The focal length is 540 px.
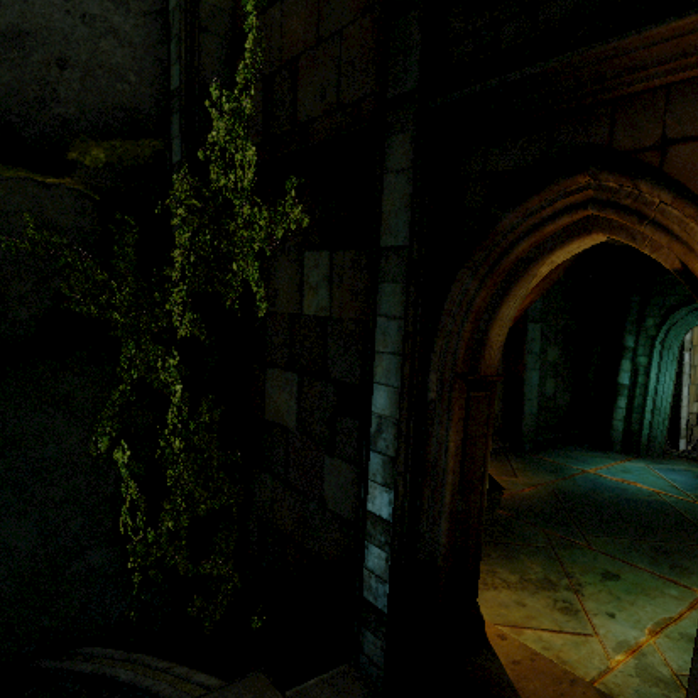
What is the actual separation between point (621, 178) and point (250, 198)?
4.96m

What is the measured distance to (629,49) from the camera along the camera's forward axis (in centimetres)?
330

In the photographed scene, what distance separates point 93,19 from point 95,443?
6884 mm

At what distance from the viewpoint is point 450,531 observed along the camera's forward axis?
4840mm

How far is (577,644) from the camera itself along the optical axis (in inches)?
223

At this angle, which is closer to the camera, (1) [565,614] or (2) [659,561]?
(1) [565,614]

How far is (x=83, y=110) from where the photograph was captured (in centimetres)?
994

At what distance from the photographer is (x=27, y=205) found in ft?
28.4

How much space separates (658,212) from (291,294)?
4.62 meters

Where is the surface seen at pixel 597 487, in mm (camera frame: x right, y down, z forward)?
(5575, 3131, 11325)

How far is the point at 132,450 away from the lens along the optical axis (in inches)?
325

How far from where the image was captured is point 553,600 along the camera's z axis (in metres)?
6.60

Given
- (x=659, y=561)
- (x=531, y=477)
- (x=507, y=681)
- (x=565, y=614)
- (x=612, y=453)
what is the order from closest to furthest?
1. (x=507, y=681)
2. (x=565, y=614)
3. (x=659, y=561)
4. (x=531, y=477)
5. (x=612, y=453)

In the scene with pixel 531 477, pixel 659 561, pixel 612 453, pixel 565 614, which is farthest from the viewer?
pixel 612 453

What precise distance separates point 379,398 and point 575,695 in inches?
121

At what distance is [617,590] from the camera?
22.5 feet

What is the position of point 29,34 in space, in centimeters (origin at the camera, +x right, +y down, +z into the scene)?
(-498, -489, 975)

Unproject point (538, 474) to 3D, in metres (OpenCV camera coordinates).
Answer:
(4.53, 3.02, 12.22)

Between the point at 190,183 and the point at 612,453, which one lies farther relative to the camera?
the point at 612,453

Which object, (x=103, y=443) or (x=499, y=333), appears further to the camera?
(x=103, y=443)

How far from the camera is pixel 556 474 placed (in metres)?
12.3

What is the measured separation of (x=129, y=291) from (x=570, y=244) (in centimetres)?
713

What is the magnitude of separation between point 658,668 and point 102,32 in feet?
39.9
